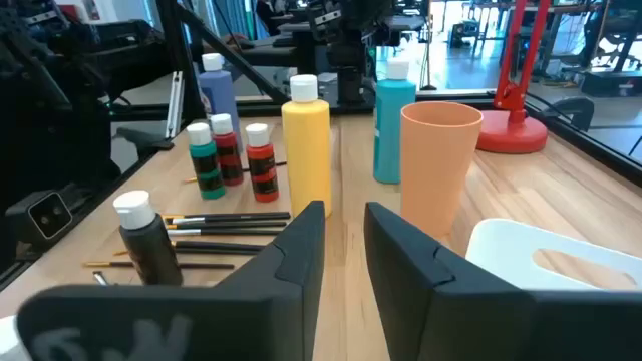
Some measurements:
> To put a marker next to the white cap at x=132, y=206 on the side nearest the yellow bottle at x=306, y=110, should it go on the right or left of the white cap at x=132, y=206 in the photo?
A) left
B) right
B)
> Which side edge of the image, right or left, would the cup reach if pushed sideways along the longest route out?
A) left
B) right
A)
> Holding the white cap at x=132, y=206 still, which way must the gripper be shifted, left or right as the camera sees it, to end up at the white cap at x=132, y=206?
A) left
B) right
A)
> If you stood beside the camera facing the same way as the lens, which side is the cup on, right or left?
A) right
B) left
A)
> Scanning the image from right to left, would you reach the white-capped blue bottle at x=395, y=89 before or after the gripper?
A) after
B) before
B)
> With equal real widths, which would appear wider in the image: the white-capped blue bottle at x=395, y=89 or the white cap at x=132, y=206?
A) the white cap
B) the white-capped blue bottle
A)
